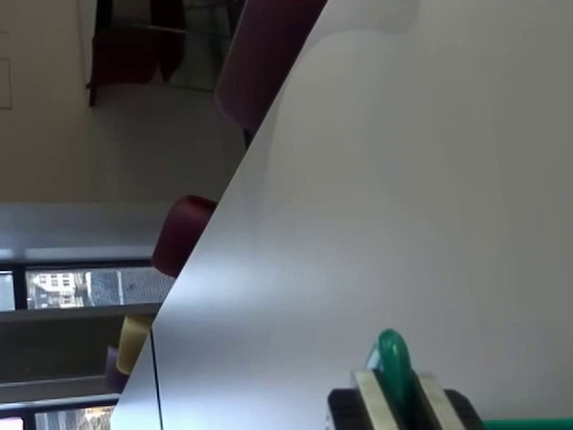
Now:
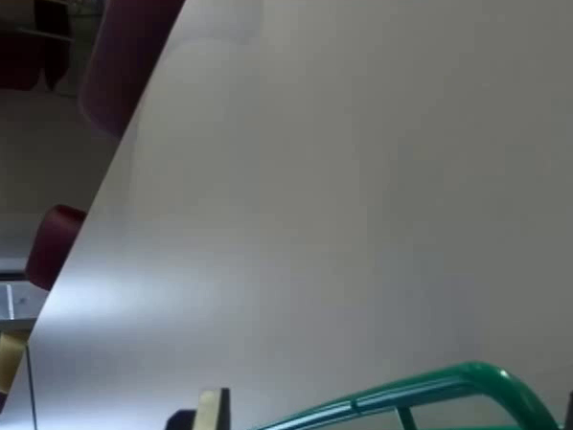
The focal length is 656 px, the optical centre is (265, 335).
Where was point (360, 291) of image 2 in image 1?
[524, 279]
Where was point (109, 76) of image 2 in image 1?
[246, 70]
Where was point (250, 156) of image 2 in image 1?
[400, 146]
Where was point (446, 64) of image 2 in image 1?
out of view
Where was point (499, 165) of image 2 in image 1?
out of view
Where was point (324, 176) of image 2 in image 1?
[485, 165]
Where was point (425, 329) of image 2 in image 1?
out of view
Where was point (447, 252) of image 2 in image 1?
out of view
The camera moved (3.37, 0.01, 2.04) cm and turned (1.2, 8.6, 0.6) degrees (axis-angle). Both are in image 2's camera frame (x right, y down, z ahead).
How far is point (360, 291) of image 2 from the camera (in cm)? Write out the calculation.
Same point in image 1: (524, 279)
Lens distortion: small
With the camera's turn undone = (524, 279) rotated by (-1.2, -8.6, -0.6) degrees = (415, 293)
Shift in x = 415 - 360 = 55 px
Pixels from centre = 415 - 265 = 150 px
Depth = (focal length * move right - pixels from centre * move ahead) / shift = (656 * 3.37 - 150 * 2.04) / 55 = (2210.72 - 306) / 55 = 1904.72 / 55 = 34.6 cm
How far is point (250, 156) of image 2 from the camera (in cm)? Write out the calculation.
Same point in image 1: (400, 146)
Lens distortion: small
With the camera's turn undone = (400, 146) rotated by (-1.2, -8.6, -0.6) degrees = (297, 163)
Shift in x = 297 - 250 = 47 px
Pixels from centre = 297 - 265 = 32 px
Depth = (focal length * move right - pixels from centre * move ahead) / shift = (656 * 3.37 - 32 * 2.04) / 47 = (2210.72 - 65.28) / 47 = 2145.44 / 47 = 45.6 cm
